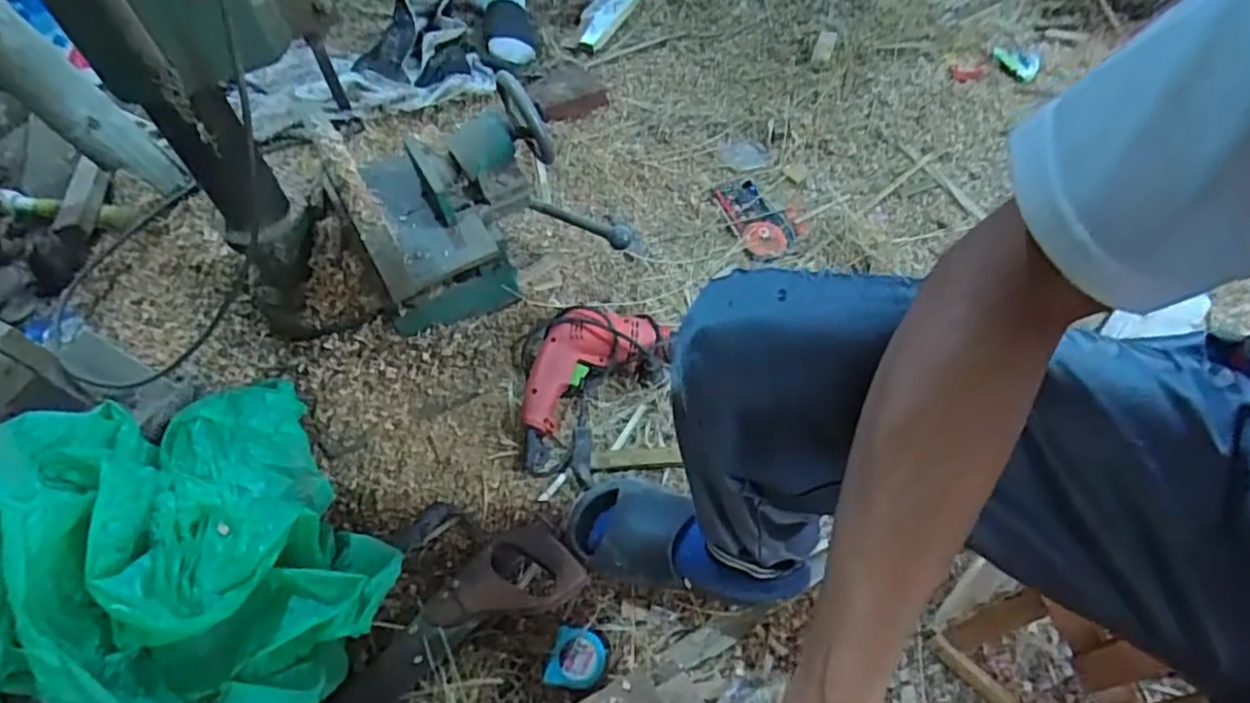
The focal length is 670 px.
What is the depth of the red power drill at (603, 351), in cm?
85.2
